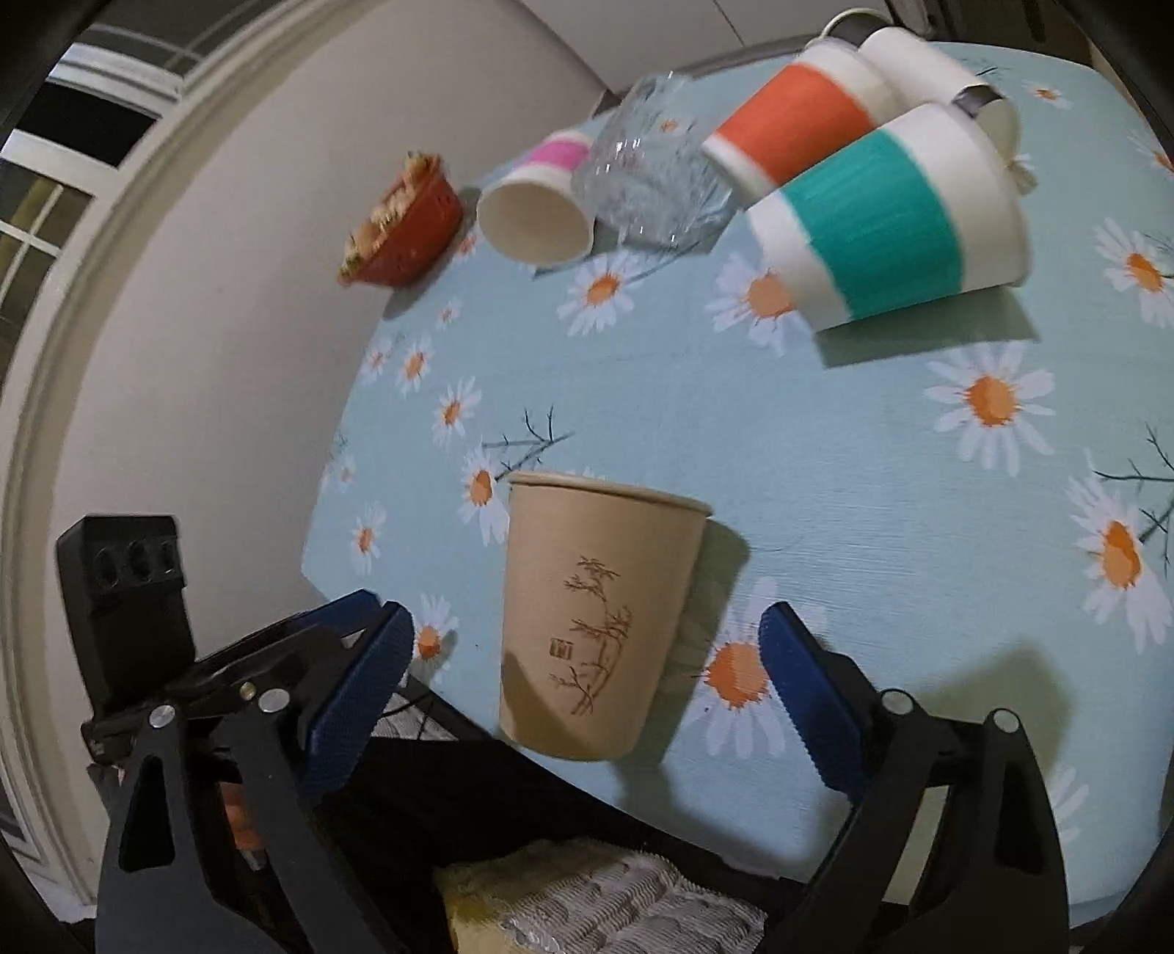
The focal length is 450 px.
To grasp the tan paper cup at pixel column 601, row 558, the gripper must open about 54 millimetres.
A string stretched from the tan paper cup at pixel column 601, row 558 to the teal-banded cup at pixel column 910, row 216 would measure 139 millimetres.
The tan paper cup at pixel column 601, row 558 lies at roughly 122 millimetres from the camera.
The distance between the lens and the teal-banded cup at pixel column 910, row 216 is 88 millimetres.
